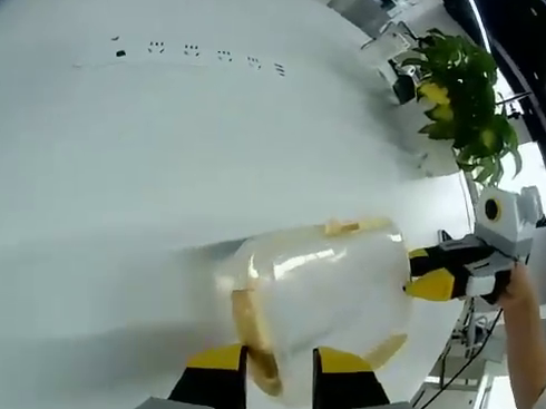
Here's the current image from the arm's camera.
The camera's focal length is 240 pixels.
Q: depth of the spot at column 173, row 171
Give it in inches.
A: 6.9 in.
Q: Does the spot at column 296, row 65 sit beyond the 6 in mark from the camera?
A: Yes.
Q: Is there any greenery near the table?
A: Yes, there is a leafy green plant near the table's edge.
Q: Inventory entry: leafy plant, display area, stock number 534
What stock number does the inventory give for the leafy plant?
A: Stock number 534
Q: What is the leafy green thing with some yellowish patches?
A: A plant
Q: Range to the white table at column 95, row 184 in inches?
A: 5.4 in.
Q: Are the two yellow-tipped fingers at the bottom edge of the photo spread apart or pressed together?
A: Spread apart
